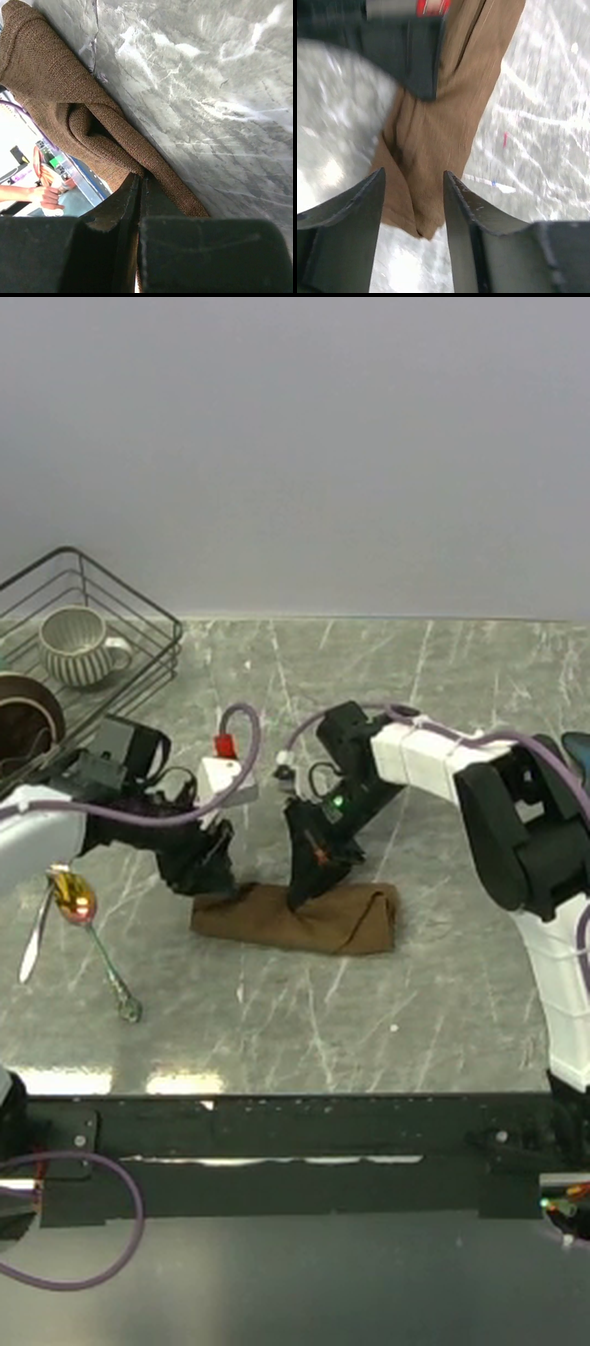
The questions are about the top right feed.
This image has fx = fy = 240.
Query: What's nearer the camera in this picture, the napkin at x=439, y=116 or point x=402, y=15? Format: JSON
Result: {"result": "point x=402, y=15"}
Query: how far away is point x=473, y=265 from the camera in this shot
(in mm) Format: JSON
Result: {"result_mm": 62}
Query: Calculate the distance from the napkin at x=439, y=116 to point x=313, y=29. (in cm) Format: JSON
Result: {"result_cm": 12}
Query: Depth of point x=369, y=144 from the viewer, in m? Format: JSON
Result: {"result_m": 0.21}
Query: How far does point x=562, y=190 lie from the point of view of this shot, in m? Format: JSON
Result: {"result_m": 0.27}
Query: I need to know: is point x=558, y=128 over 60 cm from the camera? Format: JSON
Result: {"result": false}
